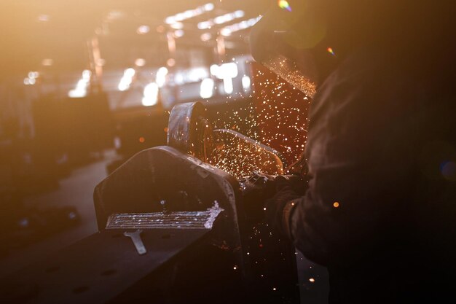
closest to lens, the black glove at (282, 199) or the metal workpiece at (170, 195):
The black glove.
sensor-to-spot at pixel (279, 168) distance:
1.64 m.
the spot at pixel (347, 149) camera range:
1.01 m.
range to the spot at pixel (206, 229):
1.33 m.
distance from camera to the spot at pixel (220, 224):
1.36 m.
